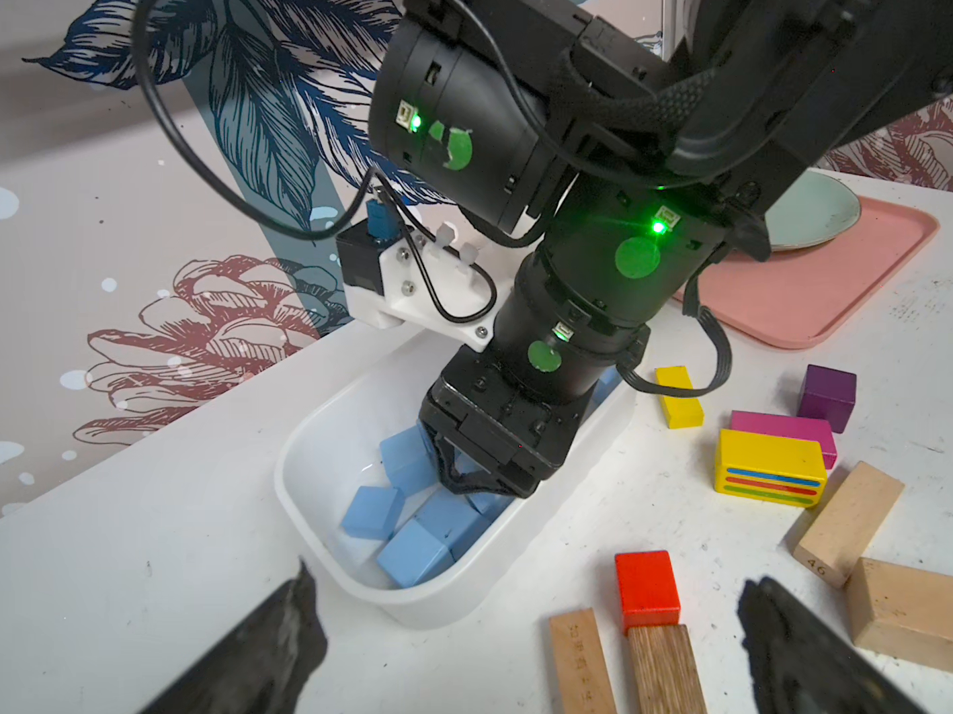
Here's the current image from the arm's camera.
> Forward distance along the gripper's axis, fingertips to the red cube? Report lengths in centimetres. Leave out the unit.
9.2
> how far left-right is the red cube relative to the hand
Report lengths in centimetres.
right: 6.3
